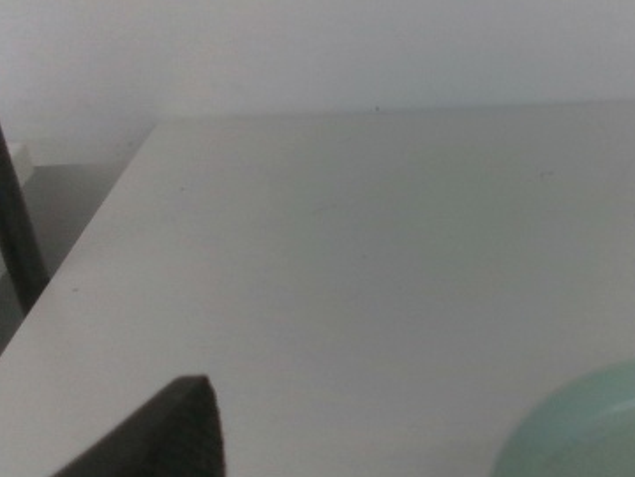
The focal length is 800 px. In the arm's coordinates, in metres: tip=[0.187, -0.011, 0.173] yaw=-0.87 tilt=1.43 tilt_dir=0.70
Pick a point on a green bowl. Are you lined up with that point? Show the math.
Green bowl: at (630, 456)
Spot straight below the gripper: below the image
Gap right in the image ≈ 0.074 m
Gap up in the image ≈ 0.142 m
Image right, in the arm's axes = (cos(yaw), sin(yaw)) = (cos(-0.87), sin(-0.87)) = (0.645, -0.764)
Image up, in the arm's axes = (-sin(yaw), cos(yaw)) = (0.764, 0.645)
Move = gap right × image right + gap up × image up = 0.074 × (0.645, -0.764) + 0.142 × (0.764, 0.645) = (0.156, 0.035) m
Goal = tip + move = (0.187, -0.011) + (0.156, 0.035) = (0.343, 0.024) m
Length of the move = √(0.156² + 0.035²) = 0.160 m
Lined up (within 0.02 m)? 0.160 ≥ 0.02, so no
